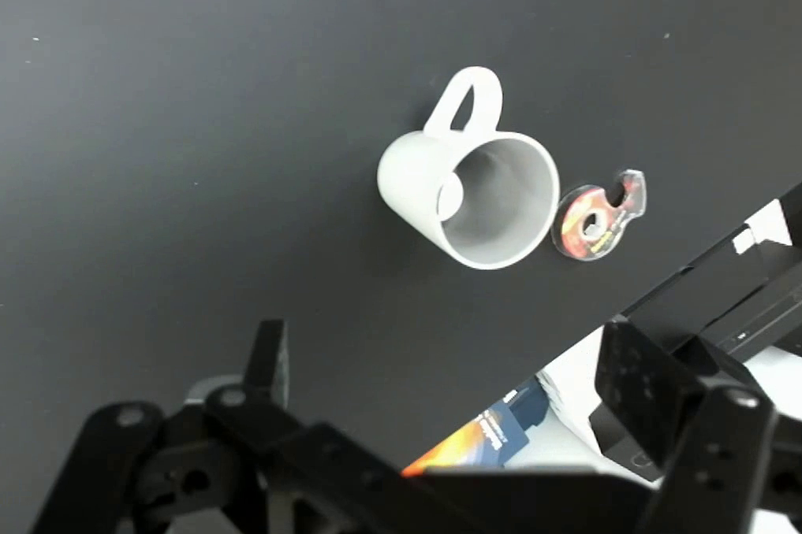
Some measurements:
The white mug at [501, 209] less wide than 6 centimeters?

no

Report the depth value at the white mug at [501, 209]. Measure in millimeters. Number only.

413

